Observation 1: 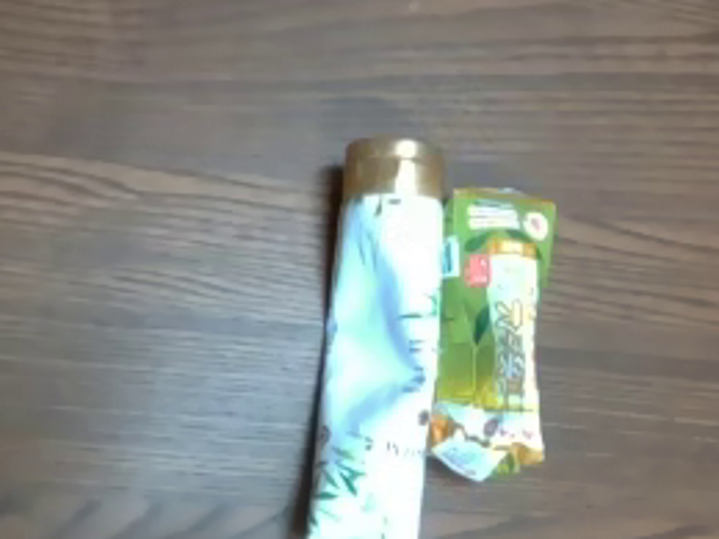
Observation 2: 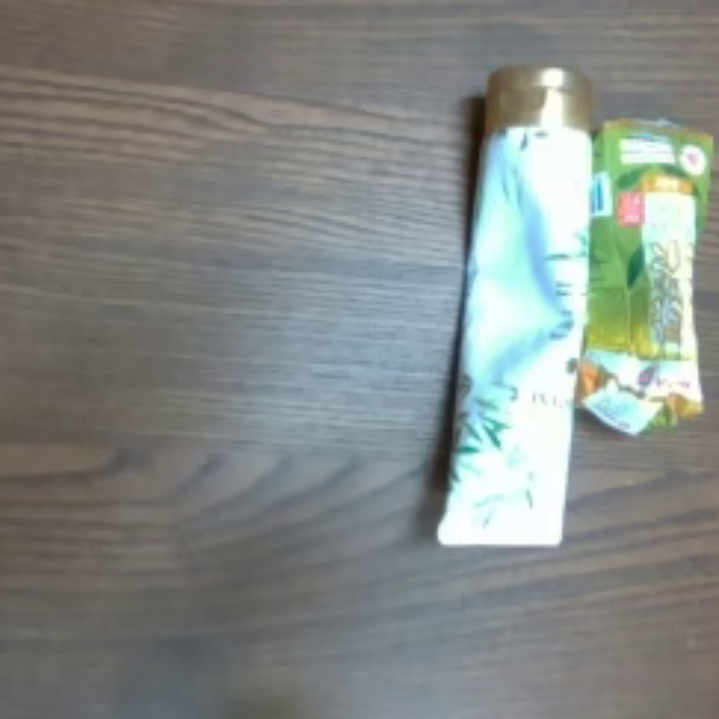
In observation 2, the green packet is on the right.
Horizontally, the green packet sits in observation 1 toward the right.
